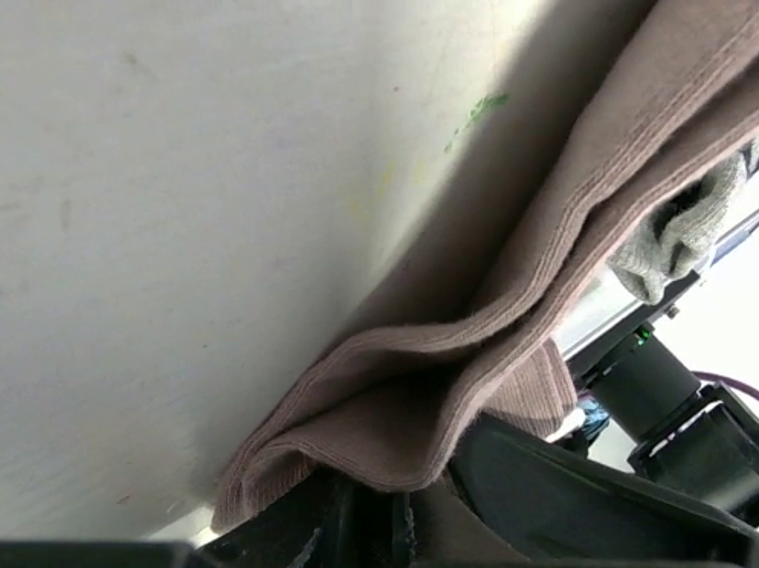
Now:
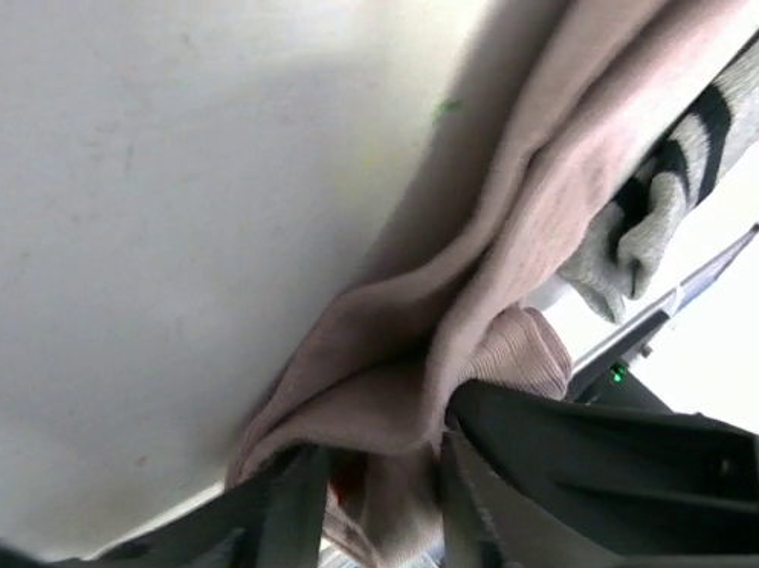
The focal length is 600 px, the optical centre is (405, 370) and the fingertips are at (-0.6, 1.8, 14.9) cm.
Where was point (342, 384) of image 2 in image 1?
[343, 404]
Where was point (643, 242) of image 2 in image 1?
[695, 228]
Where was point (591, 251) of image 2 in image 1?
[635, 235]
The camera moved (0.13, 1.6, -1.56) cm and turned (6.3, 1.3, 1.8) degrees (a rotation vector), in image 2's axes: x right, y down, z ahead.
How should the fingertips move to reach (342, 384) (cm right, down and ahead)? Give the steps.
Match in image 1: (343, 404)
Lens distortion: small
Without the rotation = (343, 404) rotated by (-6.3, -1.3, -1.8) degrees = (330, 473)
Disparity in y = 473 - 384 = 89 px
Pixels from centre = 473 - 370 = 103 px
Depth = (focal length * move down - pixels from centre * move ahead) / disparity = (600 * 1.6 - 103 * (-1.56)) / 89 = (960 - (-160.68)) / 89 = 1120.68 / 89 = 12.6 cm
Right of the camera = (x - centre x) * depth / focal length = (342 - 405) * 12.6 / 600 = -1.3 cm
Down from the camera = (y - centre y) * depth / focal length = (384 - 370) * 12.6 / 600 = 0.3 cm
From the fingertips = (right, down, depth) - fingertips = (-1.3, 0.3, 12.6) - (-0.6, 1.8, 14.9) = (-0.7, -1.5, -2.3) cm
Between the fingers? no
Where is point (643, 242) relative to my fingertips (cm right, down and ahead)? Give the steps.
Match in image 1: (695, 228)
Lens distortion: small
Without the rotation = (695, 228) rotated by (-6.3, -1.3, -1.8) degrees = (669, 289)
Disparity in y = 289 - 242 = 47 px
Pixels from centre = 289 - 370 = -81 px
Depth = (focal length * move down - pixels from centre * move ahead) / disparity = (600 * 1.6 - (-81) * (-1.56)) / 47 = (960 - 126.36) / 47 = 833.64 / 47 = 17.7 cm
Right of the camera = (x - centre x) * depth / focal length = (643 - 405) * 17.7 / 600 = 7.0 cm
Down from the camera = (y - centre y) * depth / focal length = (242 - 370) * 17.7 / 600 = -3.8 cm
From the fingertips = (right, down, depth) - fingertips = (7.0, -3.8, 17.7) - (-0.6, 1.8, 14.9) = (7.6, -5.6, 2.8) cm
Between the fingers? no
